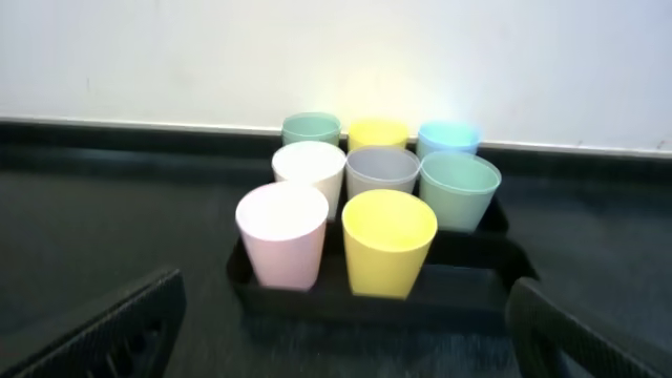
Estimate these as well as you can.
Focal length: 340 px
- Which is nearest the camera out of the spot at x=328, y=174 and the spot at x=72, y=324?
- the spot at x=72, y=324
- Is the spot at x=130, y=231 out past 20 centimetres from the camera? Return a boolean.
- true
- Based on this photo, what's the distance between the spot at x=403, y=99 and the spot at x=72, y=324? No need to be exact.
- 44 centimetres
- what is distance of the spot at x=88, y=45 to the camera
No need to be exact.
- 46 centimetres
- In this picture, how far from the camera is the spot at x=394, y=105? No need to be exact.
- 46 centimetres
- Can you tell how far the spot at x=403, y=99 is from the camera? No need to be exact.
- 45 centimetres
